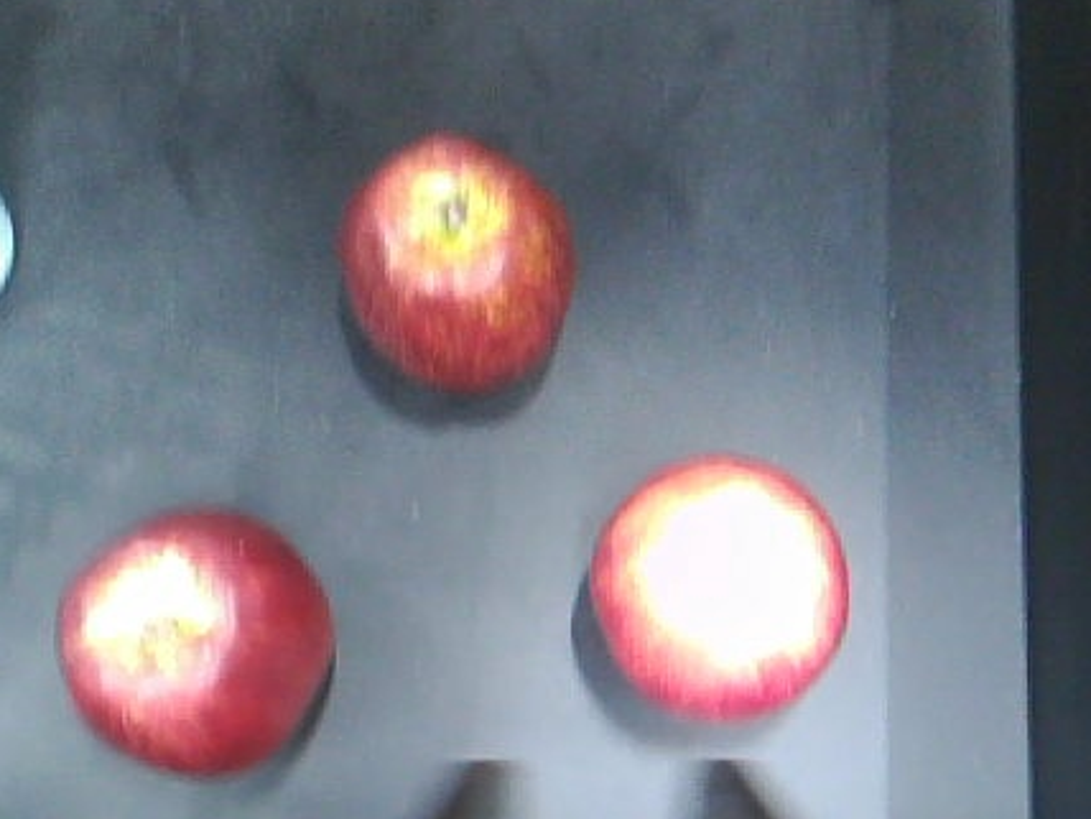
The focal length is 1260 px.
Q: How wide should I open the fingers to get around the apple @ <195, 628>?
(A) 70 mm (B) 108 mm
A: A
